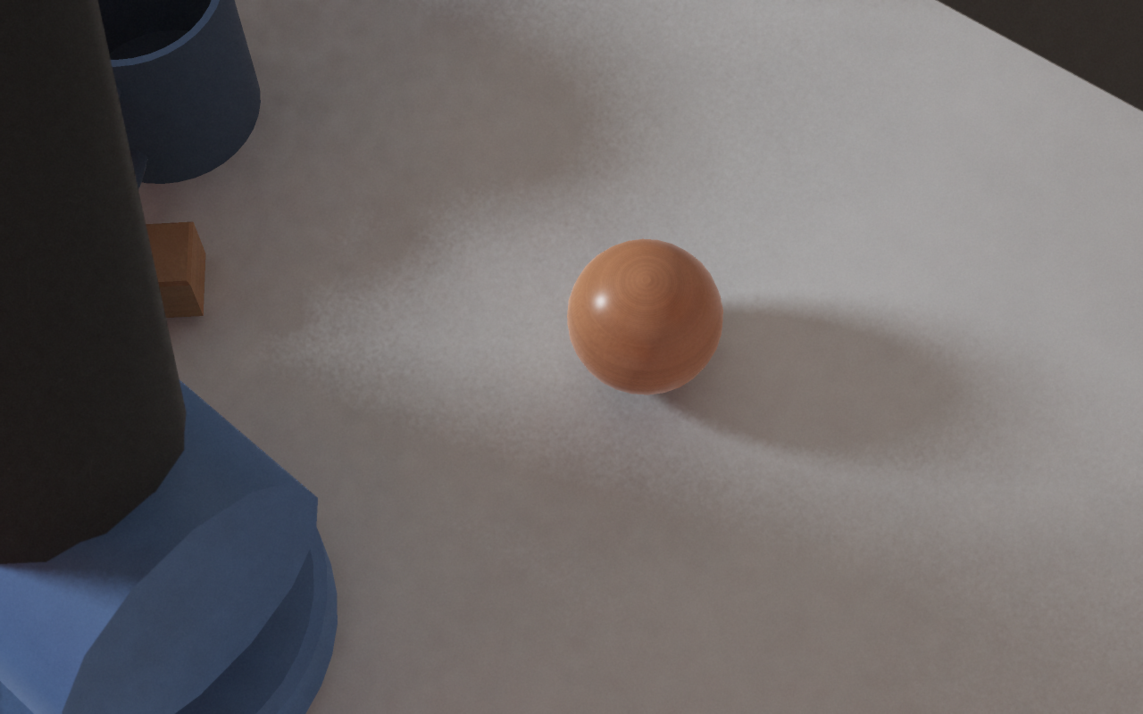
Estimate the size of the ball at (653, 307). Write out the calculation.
True size ≈ 5.6 cm
Edges: (590, 371), (700, 261)
Apparent size = √((700 − 590)² + (371 − 261)²) = 156 px
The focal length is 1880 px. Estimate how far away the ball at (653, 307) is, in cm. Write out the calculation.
Distance = focal length × true size ÷ apparent size = 1880 × 5.6 ÷ 156 = 67.5 cm
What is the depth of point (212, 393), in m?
0.70
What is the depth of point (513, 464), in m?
0.69
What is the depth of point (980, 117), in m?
0.75
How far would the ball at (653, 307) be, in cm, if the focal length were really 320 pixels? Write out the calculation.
Distance = focal length × true size ÷ apparent size = 320 × 5.6 ÷ 156 = 11.5 cm
